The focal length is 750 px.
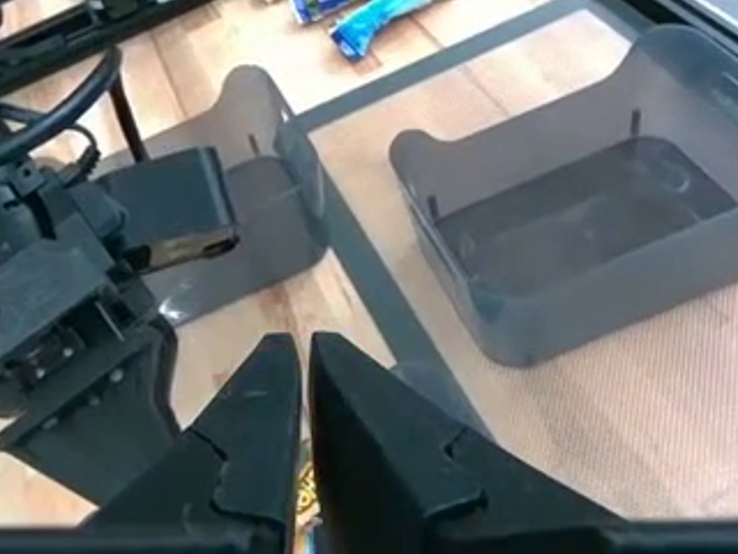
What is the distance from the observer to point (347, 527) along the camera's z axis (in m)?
0.09

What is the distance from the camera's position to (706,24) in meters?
0.56

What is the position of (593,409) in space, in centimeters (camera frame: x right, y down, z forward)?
(11.5, 6.9, 42.4)

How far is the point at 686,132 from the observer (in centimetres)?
50.1

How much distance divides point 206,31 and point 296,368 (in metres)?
0.67

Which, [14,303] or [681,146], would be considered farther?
[681,146]

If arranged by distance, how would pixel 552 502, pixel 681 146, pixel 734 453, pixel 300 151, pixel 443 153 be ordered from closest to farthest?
pixel 552 502 < pixel 734 453 < pixel 443 153 < pixel 681 146 < pixel 300 151

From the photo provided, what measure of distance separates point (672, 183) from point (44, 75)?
1.833 ft

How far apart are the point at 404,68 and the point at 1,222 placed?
0.43m

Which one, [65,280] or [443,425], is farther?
[65,280]

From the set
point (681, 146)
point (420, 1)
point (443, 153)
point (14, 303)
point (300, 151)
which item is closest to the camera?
point (14, 303)

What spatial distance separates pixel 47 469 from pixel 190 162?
117 millimetres

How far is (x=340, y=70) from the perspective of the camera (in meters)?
0.63

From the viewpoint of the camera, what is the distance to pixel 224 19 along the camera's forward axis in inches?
27.59

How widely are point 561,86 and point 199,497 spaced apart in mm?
556

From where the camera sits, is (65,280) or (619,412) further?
(619,412)

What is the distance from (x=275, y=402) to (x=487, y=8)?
24.35 inches

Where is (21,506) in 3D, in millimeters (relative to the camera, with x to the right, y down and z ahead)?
(-209, 139, 432)

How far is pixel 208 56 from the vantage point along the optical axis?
0.67m

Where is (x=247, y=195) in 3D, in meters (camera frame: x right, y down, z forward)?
(-0.092, -0.061, 0.555)

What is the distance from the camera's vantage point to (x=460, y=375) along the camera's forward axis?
17.57 inches

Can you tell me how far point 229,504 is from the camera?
0.200 feet

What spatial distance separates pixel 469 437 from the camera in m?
0.08
